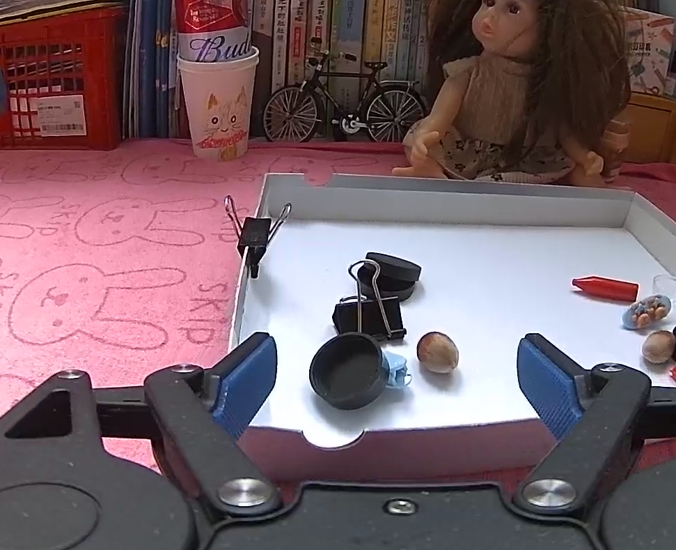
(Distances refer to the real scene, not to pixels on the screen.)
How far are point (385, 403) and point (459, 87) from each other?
0.325 m

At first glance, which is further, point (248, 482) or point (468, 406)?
point (468, 406)

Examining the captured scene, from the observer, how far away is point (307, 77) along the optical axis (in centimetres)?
51.2

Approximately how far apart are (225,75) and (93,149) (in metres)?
0.178

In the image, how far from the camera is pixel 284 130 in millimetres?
519

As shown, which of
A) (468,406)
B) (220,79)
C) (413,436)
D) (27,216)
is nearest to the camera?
(413,436)

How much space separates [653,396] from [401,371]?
0.488 ft

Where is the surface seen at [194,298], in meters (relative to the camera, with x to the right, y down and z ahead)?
(-0.081, 0.014, 0.288)

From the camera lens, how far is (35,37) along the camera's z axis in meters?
0.427

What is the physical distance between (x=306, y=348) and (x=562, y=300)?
0.160m

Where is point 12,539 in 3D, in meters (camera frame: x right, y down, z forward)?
(-0.041, 0.033, 0.049)

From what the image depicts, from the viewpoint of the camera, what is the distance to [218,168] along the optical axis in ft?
1.498

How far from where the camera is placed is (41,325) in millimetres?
253

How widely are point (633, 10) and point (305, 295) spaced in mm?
479

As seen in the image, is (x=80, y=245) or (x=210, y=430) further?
(x=80, y=245)

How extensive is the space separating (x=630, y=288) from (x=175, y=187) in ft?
1.166

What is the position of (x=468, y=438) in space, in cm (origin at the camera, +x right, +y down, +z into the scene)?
(4.5, 6.0, 17.6)

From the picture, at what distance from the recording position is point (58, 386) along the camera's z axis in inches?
3.64

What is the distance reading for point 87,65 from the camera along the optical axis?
1.466 feet

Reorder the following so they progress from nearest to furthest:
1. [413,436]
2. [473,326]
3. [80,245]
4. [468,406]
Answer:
[413,436], [468,406], [473,326], [80,245]

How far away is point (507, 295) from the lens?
0.990ft

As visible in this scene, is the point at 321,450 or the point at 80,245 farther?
the point at 80,245

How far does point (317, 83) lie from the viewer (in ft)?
1.659
